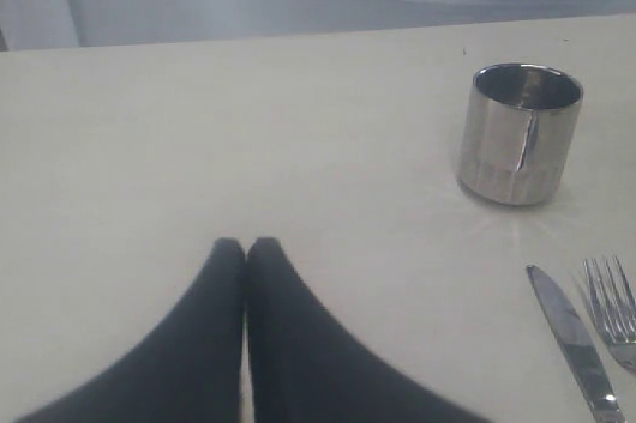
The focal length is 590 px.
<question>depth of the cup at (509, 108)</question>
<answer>371 mm</answer>
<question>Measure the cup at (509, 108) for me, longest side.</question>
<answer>100 mm</answer>
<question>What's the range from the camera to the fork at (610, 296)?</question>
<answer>337 mm</answer>
